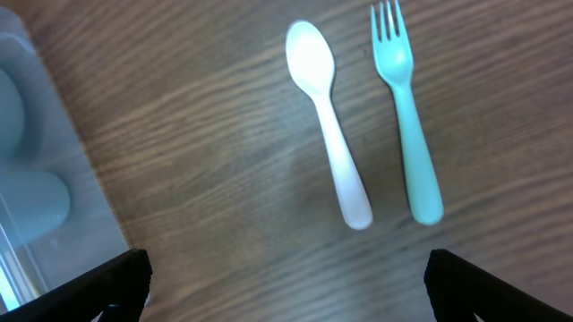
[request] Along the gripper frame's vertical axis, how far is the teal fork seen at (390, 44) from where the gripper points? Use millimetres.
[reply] The up/down move of the end effector in its own frame that lines it up with the teal fork seen at (390, 44) is 61 millimetres up.
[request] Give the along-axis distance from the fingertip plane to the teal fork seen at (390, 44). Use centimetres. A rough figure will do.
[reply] 15 centimetres along the approach axis.
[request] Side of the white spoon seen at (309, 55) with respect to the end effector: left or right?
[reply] Going by the photo, right.
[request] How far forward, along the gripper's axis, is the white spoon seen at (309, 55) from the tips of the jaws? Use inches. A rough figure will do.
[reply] Roughly 6 inches ahead of the tips.
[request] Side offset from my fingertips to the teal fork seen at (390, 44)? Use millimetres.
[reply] Should be 74 millimetres to the right.
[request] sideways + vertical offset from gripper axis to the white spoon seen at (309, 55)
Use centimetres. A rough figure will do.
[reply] Go 2 centimetres to the right and 5 centimetres up.
